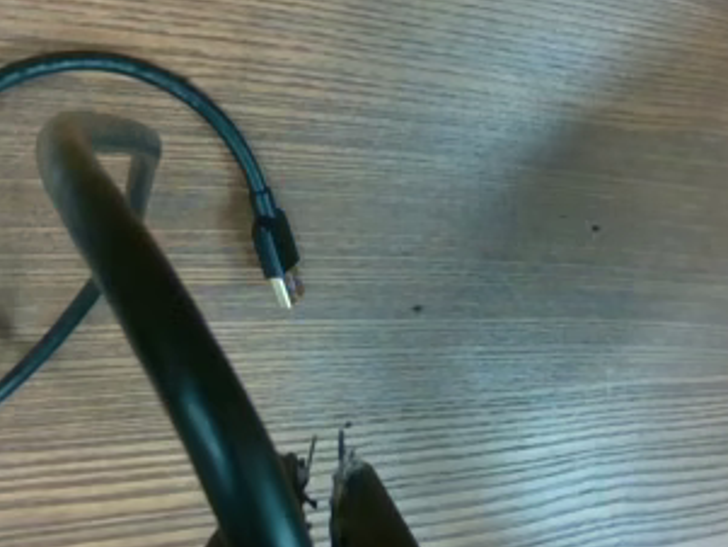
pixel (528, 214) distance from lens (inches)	12.2
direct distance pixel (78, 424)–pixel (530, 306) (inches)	7.1
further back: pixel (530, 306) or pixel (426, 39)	pixel (530, 306)
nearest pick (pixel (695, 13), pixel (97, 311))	pixel (97, 311)
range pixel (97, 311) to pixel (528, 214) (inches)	6.5
